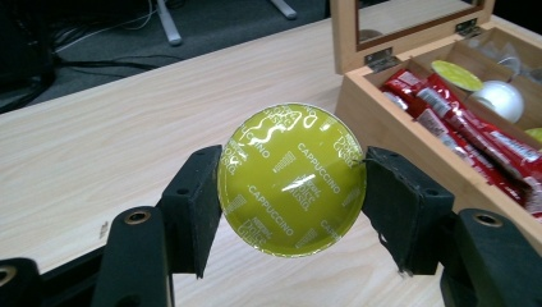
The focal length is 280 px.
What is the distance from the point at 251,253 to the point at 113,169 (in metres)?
0.173

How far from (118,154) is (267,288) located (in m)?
0.214

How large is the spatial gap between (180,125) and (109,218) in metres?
0.126

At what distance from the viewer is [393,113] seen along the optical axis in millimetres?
237

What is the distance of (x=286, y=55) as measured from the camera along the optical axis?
423mm

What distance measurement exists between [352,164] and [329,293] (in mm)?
169

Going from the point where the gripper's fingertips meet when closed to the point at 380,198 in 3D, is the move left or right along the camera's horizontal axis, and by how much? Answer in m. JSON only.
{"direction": "right", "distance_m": 0.023}

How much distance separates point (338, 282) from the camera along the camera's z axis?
222 millimetres

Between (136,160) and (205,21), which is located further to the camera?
(205,21)

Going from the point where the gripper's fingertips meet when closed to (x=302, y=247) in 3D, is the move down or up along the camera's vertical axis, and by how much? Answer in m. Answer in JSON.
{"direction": "down", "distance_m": 0.021}

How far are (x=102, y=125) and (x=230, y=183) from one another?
1.031ft

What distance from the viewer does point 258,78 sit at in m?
0.388

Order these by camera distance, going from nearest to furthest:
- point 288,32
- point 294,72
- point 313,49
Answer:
1. point 294,72
2. point 313,49
3. point 288,32

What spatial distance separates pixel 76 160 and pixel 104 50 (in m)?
1.683

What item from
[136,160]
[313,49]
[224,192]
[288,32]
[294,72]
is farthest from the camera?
[288,32]

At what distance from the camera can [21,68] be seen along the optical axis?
1406 millimetres

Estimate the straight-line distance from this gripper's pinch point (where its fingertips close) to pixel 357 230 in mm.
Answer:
163

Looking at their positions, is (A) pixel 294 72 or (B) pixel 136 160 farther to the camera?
(A) pixel 294 72

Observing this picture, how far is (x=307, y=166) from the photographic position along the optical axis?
0.276ft

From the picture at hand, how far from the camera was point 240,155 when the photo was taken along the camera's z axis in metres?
0.084

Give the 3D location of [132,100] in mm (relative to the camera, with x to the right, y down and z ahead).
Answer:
(-181, -70, 361)

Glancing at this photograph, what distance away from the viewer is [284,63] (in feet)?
1.352

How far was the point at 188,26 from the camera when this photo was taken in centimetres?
182.3

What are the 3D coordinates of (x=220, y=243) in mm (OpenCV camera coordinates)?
(-44, 78, 242)

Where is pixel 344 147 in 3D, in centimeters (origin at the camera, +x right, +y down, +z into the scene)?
(2.3, -0.2, 8.7)

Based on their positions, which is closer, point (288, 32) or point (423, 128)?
point (423, 128)

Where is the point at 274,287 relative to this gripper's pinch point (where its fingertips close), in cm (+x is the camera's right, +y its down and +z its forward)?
(-0.7, 9.8, 10.6)
